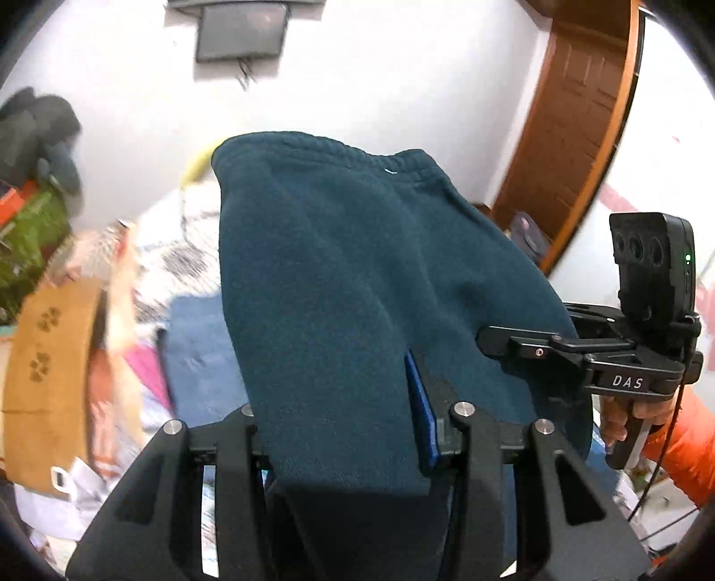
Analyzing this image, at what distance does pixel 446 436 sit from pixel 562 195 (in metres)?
2.173

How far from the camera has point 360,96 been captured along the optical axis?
4.031 ft

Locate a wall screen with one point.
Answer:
(241,31)

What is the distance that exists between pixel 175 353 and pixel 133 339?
0.121 m

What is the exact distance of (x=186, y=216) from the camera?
550 mm

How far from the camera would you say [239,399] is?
0.317m

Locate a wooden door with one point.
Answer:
[576,133]

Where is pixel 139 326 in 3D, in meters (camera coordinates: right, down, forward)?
(-0.389, 0.069, 0.371)

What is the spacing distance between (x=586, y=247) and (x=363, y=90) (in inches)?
56.31

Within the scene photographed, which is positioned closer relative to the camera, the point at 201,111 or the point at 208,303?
the point at 208,303

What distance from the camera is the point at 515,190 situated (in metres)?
1.911

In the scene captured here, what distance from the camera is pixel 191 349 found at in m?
0.346

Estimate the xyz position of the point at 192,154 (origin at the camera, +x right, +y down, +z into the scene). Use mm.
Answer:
(-823, -662, 1069)

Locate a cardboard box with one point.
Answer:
(48, 357)

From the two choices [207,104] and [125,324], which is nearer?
[125,324]

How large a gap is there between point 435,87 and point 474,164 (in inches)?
31.12

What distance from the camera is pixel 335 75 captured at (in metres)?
1.091

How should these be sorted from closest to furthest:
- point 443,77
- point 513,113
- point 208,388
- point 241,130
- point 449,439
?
point 449,439 < point 208,388 < point 241,130 < point 443,77 < point 513,113

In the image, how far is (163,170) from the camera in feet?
3.401

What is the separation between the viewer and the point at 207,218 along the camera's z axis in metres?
0.567
